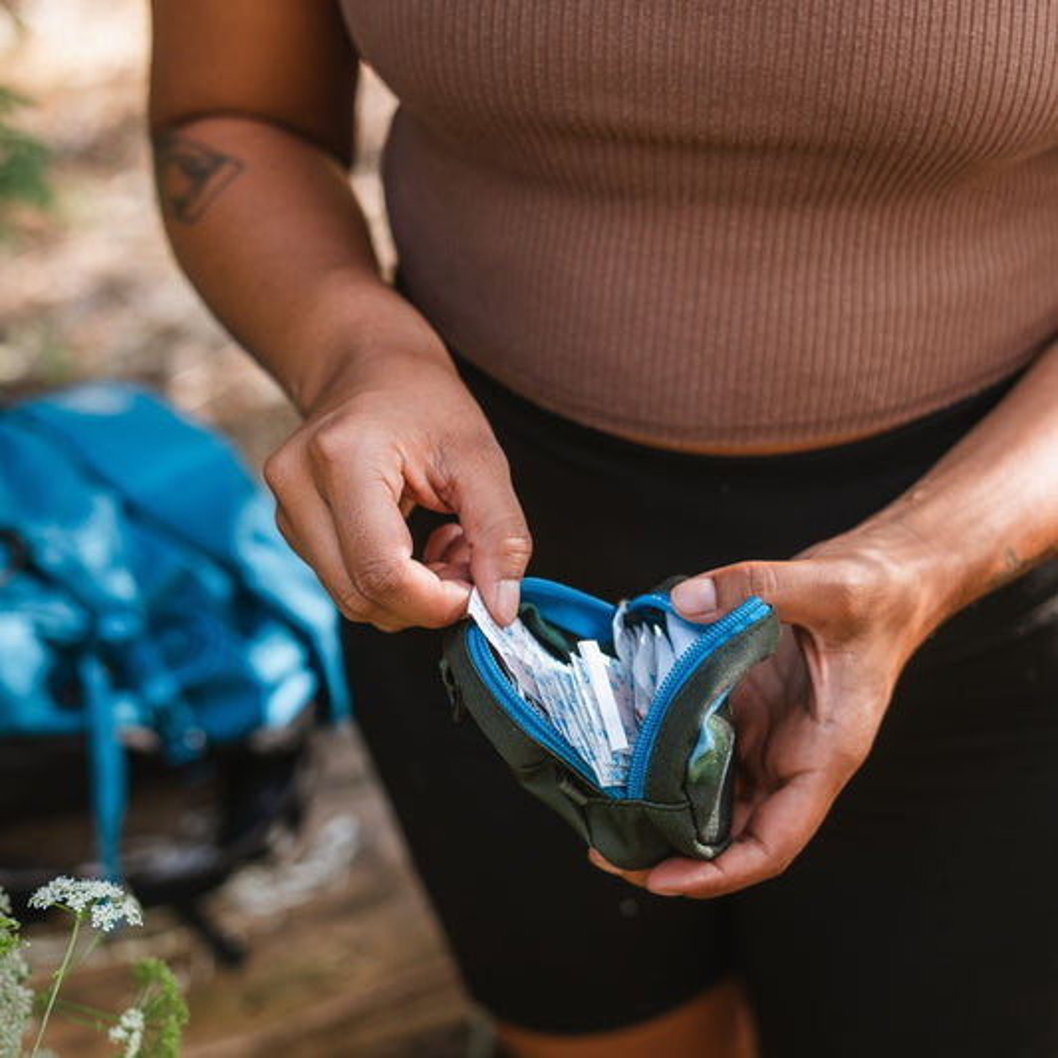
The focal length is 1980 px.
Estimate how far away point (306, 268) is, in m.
0.79
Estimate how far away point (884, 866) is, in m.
0.82
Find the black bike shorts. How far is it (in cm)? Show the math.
Position in the image: (876, 862)
Endpoints: (346, 630), (1055, 945)
Size in the image = sqrt((1055 - 346)^2 + (945 - 630)^2) = 776 px
True size: about 32.3 cm
Depth = focal length * true size / size in the image = 1980 * 32.3 / 776 = 82.4 cm
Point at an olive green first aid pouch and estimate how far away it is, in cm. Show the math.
Position in the image: (660, 741)
Endpoints: (449, 630), (731, 781)
Size in the image = sqrt((731 - 449)^2 + (781 - 630)^2) = 320 px
True size: about 11.1 cm
Depth = focal length * true size / size in the image = 1980 * 11.1 / 320 = 68.7 cm
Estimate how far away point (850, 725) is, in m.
0.69
